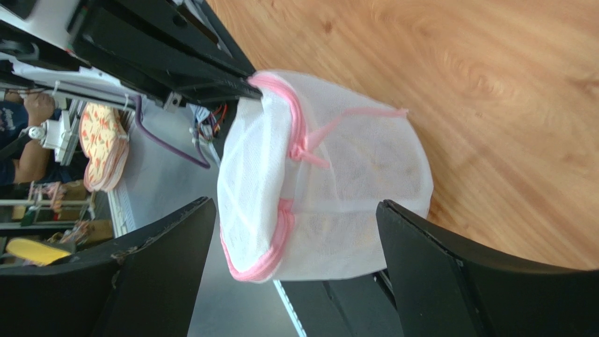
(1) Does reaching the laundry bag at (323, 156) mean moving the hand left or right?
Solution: Right for the laundry bag at (323, 156).
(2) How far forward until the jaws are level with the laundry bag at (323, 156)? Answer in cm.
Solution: Something like 4.3 centimetres.
